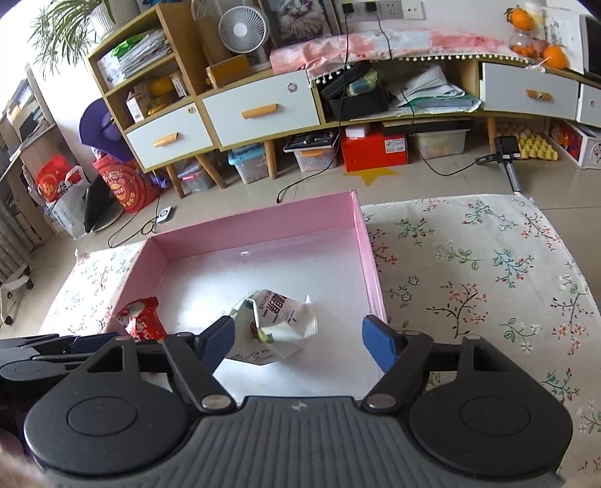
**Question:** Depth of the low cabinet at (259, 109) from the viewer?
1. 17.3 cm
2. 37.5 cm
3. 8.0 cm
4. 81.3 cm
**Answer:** 4. 81.3 cm

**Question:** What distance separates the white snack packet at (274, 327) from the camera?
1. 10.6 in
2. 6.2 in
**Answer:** 2. 6.2 in

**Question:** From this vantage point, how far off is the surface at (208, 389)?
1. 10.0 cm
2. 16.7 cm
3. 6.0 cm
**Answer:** 3. 6.0 cm

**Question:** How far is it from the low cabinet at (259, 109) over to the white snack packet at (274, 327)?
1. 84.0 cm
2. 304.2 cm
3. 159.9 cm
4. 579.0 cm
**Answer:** 1. 84.0 cm

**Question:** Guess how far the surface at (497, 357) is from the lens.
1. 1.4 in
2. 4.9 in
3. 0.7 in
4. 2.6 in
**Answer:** 4. 2.6 in

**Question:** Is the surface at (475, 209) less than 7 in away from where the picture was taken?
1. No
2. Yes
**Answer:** 1. No

